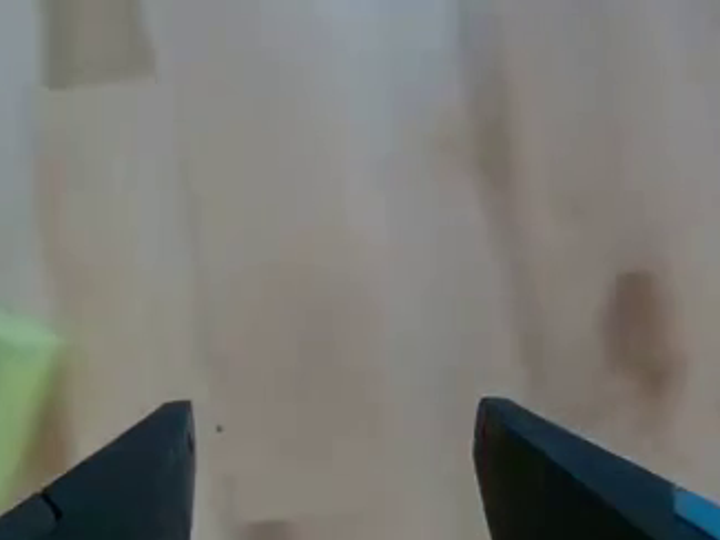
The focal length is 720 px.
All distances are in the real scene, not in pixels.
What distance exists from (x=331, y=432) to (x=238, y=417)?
26 mm

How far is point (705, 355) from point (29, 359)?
17.6 cm

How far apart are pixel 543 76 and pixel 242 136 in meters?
0.08

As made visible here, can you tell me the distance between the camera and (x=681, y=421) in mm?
199

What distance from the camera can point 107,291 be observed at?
0.19m

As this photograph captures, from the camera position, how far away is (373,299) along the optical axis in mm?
198

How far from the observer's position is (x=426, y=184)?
200mm

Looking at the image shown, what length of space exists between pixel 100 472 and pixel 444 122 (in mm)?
148

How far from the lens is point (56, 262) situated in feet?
0.64

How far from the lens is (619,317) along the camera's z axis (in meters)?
0.20

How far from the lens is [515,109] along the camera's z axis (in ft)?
0.66

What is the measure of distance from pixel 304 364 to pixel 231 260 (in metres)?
0.04

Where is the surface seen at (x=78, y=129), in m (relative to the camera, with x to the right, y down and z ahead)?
(-0.079, -0.040, 0.196)

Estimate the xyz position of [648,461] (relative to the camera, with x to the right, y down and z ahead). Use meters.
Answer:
(0.076, 0.051, 0.198)

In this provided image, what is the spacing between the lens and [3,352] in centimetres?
16.4

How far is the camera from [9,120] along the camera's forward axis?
0.642 ft

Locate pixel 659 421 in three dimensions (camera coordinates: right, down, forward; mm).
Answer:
(79, 41, 199)

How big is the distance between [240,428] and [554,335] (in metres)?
0.09
